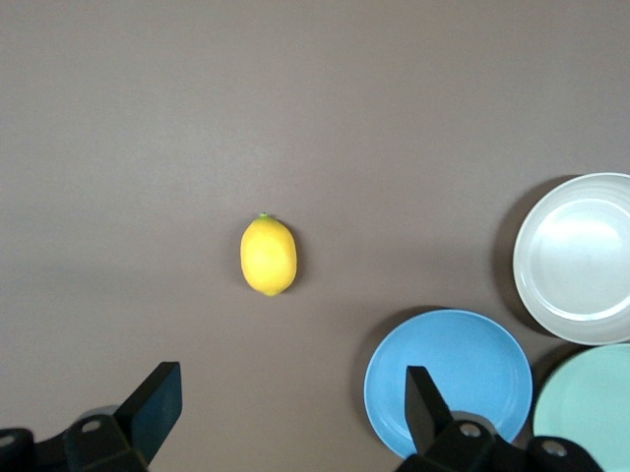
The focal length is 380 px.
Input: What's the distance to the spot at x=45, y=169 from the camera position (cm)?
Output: I'd say 46.3 centimetres.
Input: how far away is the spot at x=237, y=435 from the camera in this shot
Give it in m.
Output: About 0.485 metres from the camera.
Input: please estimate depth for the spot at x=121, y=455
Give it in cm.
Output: It's 8.6 centimetres away.
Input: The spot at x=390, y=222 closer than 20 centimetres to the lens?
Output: No
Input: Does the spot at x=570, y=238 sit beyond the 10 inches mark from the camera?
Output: Yes
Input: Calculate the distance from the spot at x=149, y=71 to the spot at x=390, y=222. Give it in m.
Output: Best guess: 0.338 metres.
